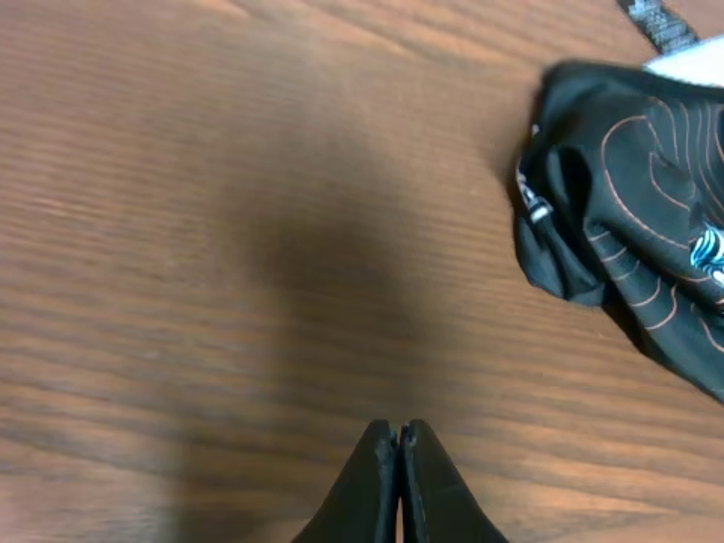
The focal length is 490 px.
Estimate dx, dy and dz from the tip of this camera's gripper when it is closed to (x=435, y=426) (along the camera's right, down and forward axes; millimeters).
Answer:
(17, 17, 65)

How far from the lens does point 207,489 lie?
143mm

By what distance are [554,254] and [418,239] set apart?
2.10 inches

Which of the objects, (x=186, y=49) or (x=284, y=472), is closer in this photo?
(x=284, y=472)

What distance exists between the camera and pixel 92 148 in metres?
0.176

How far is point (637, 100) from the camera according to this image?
19.0 cm

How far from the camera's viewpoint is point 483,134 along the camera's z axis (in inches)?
8.21

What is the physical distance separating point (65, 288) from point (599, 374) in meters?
0.183

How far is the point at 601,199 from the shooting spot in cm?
16.7

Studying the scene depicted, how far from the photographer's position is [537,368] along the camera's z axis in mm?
173

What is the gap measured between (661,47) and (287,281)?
24.0cm

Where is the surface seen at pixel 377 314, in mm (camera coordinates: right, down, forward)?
(6, 15, 171)

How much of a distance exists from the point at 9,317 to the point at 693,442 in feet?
0.765

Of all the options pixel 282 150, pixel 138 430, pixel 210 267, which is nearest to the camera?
pixel 138 430

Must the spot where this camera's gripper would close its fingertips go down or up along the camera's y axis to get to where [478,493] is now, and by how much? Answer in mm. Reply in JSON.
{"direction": "down", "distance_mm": 37}

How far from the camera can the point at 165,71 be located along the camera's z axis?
19.3 cm

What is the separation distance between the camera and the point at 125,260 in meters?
0.164

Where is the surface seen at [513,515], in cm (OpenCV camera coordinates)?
(4.9, 7.8, 15.3)

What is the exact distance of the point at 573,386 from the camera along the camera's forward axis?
17.2 centimetres

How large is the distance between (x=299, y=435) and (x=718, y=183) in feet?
0.663

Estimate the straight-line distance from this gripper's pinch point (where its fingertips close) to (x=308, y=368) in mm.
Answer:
69

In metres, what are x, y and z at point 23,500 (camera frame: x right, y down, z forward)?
(-0.089, 0.060, 0.136)

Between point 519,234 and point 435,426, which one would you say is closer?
point 435,426

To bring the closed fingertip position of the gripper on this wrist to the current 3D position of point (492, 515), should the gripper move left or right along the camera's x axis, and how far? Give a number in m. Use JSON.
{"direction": "right", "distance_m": 0.035}

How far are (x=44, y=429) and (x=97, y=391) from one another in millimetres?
15

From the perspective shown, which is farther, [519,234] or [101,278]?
[519,234]

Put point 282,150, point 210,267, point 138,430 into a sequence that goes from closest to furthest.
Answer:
point 138,430 → point 210,267 → point 282,150
